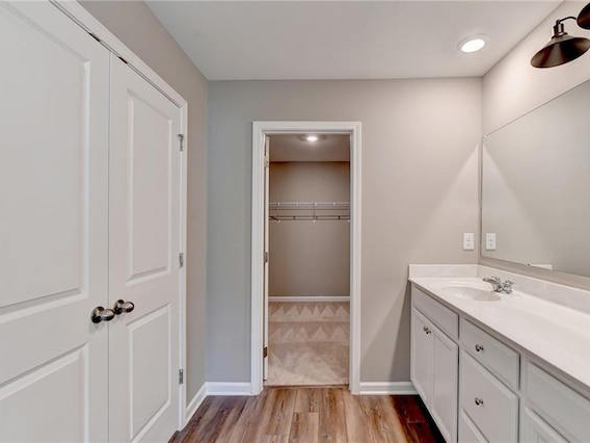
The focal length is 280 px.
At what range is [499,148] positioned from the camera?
75.4 inches

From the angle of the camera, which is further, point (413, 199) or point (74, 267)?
point (413, 199)

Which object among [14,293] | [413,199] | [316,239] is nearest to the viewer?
[14,293]

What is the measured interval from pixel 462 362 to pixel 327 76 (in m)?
2.07

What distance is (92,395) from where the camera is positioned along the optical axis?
1.11 m

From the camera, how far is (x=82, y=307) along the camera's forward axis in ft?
3.50

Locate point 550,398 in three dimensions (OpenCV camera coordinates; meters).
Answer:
(0.84, 0.58, 0.89)

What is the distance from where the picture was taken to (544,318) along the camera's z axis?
1.27 meters

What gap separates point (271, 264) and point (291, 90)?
314 cm

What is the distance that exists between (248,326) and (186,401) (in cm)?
62

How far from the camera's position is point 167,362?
1.67m

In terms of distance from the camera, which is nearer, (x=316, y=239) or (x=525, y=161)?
(x=525, y=161)

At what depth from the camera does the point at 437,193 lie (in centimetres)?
215

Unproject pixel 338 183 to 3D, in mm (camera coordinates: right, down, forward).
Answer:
(732, -639, 4670)

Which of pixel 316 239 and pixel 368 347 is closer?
pixel 368 347

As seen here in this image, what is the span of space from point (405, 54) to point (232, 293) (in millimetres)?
2123

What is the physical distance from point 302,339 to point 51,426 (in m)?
2.49

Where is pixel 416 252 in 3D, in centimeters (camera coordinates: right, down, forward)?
(95, 24, 216)

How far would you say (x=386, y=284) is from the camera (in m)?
2.17

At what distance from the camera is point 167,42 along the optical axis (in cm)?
167

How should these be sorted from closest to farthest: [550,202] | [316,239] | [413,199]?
[550,202], [413,199], [316,239]

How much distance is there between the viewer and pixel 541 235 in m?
1.59

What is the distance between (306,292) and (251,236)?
111 inches
